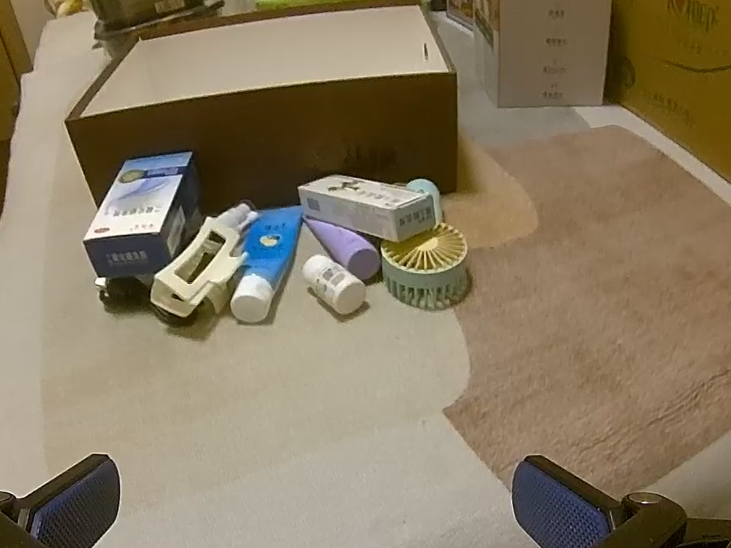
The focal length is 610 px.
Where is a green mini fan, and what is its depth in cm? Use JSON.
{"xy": [428, 276], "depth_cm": 41.8}
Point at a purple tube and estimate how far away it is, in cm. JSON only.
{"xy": [350, 250], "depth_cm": 45.0}
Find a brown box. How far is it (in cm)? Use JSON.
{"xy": [287, 99], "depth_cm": 47.5}
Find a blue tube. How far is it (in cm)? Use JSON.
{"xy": [274, 235], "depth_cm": 50.9}
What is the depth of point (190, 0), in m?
0.83
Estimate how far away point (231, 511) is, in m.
0.34
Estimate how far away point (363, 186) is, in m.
0.47
